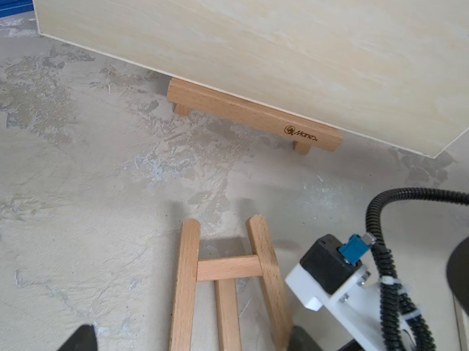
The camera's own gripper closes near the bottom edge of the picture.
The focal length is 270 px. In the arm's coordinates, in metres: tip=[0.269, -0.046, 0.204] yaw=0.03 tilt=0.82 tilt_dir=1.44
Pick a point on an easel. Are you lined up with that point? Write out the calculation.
Easel: at (181, 329)
Going straight down, the gripper lands at: (164, 307)
Error right in the picture ≈ 0.014 m
Error up in the picture ≈ -0.017 m
Picture right, in the arm's axes = (cos(yaw), sin(yaw)) = (cos(0.03), sin(0.03)) = (1.000, 0.030)
Picture up, in the arm's axes = (-sin(yaw), cos(yaw)) = (-0.030, 1.000)
Move = error right × picture right + error up × picture up = 0.014 × (1.000, 0.030) + (-0.017) × (-0.030, 1.000) = (0.015, -0.017) m
New position = tip + move = (0.269, -0.046) + (0.015, -0.017) = (0.284, -0.063) m
Distance to move = √(0.015² + (-0.017)²) = 0.023 m
Lined up (within 0.02 m)? 0.023 ≥ 0.02, so no
